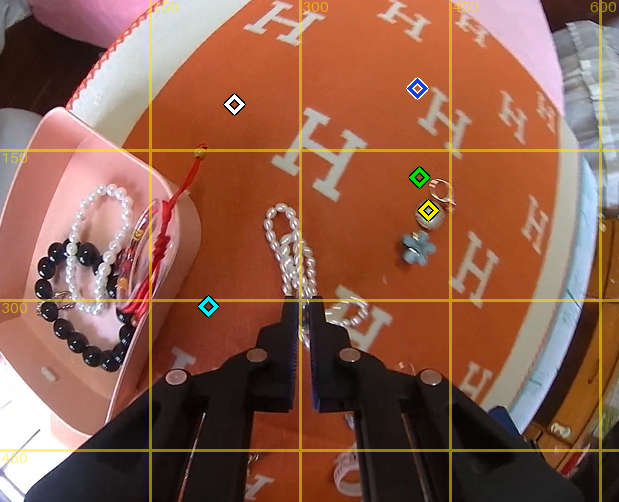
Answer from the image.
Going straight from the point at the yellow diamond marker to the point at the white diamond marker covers 0.147 m.
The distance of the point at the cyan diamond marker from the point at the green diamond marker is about 0.163 m.
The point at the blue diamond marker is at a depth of 0.166 m.
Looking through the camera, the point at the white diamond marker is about 0.144 m away.
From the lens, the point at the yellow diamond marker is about 0.165 m away.
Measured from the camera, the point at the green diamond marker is 0.168 m away.
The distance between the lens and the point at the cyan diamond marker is 0.148 m.
